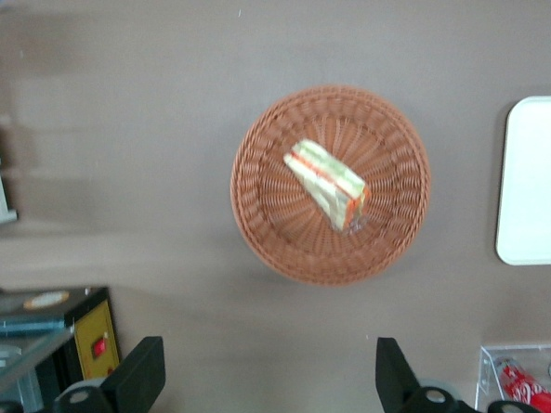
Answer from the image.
wrist-cam fingertip alignment to the sandwich located at (325, 182) - Right 0.048 metres, up 0.059 metres
tool tip to the basket located at (270, 227) along axis - 0.416 metres
the basket located at (270, 227) offset left or right of the gripper - Left 0.032 metres
remaining stroke from the fingertips to the sandwich located at (325, 182) - 0.331 metres
